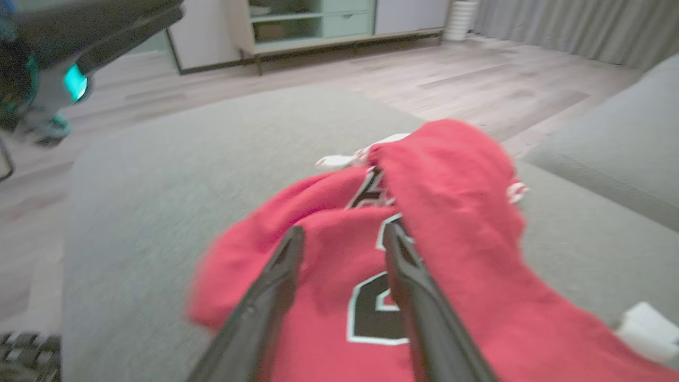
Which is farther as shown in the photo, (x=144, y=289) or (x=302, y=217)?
(x=144, y=289)

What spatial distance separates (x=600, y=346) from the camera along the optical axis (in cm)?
14.0

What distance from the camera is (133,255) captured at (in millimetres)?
224

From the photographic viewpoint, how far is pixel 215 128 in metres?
0.386

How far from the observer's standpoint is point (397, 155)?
0.171m

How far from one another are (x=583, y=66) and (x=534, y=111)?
4.699ft

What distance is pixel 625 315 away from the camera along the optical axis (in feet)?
0.537

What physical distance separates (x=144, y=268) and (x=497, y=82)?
216.9 centimetres

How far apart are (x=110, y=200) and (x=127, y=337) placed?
179 mm

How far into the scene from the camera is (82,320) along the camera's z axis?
0.190 m

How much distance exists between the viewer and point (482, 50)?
2476 millimetres

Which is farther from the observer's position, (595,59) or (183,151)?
(595,59)

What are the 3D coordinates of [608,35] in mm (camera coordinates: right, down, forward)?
(2473, -1631, 2238)

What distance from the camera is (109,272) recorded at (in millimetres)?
215

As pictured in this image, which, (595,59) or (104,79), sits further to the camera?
(595,59)

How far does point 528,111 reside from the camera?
1373 millimetres

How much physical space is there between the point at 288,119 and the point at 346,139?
0.116m

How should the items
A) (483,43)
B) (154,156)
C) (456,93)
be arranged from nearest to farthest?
1. (154,156)
2. (456,93)
3. (483,43)

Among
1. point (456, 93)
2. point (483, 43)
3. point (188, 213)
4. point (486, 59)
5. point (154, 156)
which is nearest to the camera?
point (188, 213)

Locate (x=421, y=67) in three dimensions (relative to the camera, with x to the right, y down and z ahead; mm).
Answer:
(619, -1107, 1971)

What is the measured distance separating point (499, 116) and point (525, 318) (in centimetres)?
147.6

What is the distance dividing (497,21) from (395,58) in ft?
5.720

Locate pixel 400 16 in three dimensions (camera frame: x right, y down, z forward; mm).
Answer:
(496, -1605, 2098)
